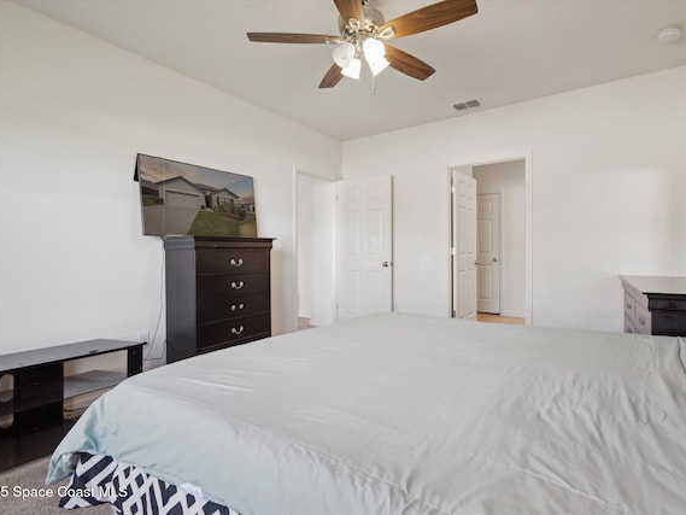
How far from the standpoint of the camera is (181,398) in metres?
1.11

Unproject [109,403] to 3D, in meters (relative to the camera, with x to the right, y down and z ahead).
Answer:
(-0.75, 0.47, 1.23)

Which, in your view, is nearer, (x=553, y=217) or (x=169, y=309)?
(x=169, y=309)

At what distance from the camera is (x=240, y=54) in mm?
3045

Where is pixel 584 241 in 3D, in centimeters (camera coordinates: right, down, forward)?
(234, -15, 362)

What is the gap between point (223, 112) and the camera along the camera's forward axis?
3.77 metres

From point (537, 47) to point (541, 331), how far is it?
7.33 ft

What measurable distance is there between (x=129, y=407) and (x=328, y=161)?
440cm

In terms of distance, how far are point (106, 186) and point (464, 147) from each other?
141 inches

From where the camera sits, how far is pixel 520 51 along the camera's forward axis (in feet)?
9.63

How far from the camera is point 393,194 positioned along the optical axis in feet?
16.1

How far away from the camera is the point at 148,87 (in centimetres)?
316

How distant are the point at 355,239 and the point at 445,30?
2860 millimetres

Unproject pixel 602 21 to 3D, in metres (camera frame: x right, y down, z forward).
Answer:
(1.77, -1.61, 2.54)

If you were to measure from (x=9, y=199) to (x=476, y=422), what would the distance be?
9.73ft

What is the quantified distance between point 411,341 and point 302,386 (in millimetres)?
749

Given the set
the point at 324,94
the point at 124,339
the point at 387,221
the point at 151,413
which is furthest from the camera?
the point at 387,221

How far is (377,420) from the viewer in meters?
0.95

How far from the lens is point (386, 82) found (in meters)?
3.49

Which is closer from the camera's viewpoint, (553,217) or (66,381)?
(66,381)

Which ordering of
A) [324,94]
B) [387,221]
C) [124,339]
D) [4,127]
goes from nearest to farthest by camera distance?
[4,127] < [124,339] < [324,94] < [387,221]

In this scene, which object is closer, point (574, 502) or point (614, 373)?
point (574, 502)

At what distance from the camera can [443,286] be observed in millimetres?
4514
